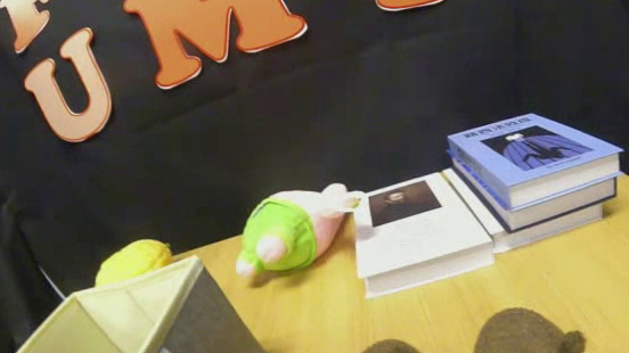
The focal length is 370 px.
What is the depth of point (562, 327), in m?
0.268
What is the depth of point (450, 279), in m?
0.400
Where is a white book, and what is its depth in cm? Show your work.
Pixel: (421, 235)
Endpoints: (355, 248), (474, 216)
Apparent size = sqrt((474 - 355)^2 + (248 - 216)^2) = 123 px
Physical size: about 16.0 cm
Depth = focal length * physical size / apparent size = 370 * 16.0 / 123 = 48.1 cm
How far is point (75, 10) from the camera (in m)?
0.609
